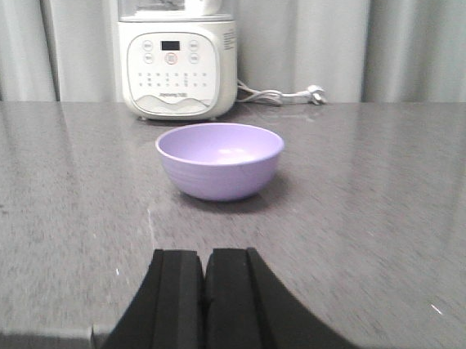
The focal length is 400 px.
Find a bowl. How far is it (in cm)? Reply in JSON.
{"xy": [205, 175], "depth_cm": 37.8}
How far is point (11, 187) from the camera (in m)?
0.47
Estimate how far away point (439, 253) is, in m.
0.33
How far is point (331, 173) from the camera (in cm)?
48.9
